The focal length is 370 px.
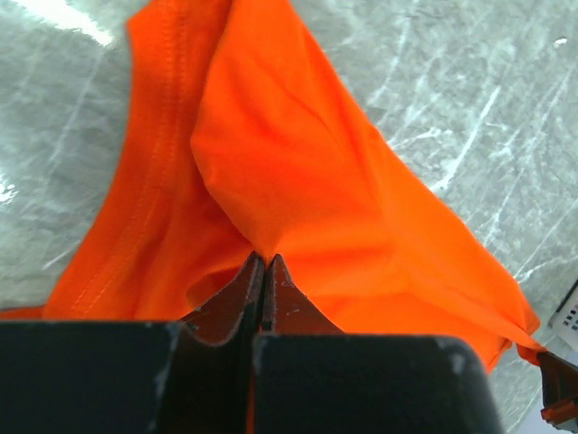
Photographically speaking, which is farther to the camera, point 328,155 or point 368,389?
point 328,155

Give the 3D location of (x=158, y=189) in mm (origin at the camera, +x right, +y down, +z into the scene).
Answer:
(-74, -16, 208)

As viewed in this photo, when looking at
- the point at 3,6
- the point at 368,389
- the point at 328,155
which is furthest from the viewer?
the point at 328,155

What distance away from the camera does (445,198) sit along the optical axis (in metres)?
0.350

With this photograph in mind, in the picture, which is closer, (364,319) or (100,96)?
(100,96)

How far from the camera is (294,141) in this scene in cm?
22.2

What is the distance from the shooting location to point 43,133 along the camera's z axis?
0.576ft

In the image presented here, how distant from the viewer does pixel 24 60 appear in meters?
0.162

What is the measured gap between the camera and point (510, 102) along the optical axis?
1.139ft

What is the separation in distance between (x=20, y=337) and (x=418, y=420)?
35 millimetres

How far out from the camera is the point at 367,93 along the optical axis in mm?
262

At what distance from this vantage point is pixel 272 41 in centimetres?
20.3

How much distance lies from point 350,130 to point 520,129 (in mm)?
233

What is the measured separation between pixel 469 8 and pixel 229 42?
203 mm

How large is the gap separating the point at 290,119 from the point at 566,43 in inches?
12.65

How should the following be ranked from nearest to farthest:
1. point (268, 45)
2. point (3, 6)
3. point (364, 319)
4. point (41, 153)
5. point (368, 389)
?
point (368, 389), point (3, 6), point (41, 153), point (268, 45), point (364, 319)

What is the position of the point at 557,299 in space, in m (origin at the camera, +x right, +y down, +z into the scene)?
(0.427, 0.131, 0.586)

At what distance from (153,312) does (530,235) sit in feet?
1.497

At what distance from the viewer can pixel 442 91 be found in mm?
298

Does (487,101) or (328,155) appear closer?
(328,155)

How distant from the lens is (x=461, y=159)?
0.341m

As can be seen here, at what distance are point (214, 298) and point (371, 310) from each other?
0.850 ft

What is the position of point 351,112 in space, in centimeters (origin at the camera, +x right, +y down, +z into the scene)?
(4.0, -6.7, 23.8)
